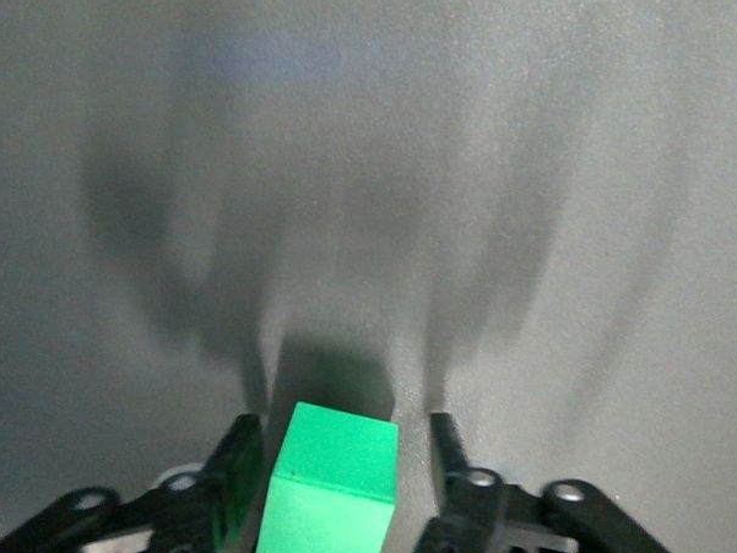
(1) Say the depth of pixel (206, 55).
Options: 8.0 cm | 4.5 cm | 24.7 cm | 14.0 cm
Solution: 14.0 cm
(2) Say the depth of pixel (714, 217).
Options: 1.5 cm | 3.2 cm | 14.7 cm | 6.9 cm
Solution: 14.7 cm
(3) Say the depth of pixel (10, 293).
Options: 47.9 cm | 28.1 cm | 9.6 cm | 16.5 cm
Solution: 16.5 cm
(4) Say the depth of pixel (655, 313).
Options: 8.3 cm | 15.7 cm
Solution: 15.7 cm
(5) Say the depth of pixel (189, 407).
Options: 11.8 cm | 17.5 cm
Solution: 17.5 cm
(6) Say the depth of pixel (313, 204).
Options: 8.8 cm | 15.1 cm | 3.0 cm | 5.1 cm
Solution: 15.1 cm
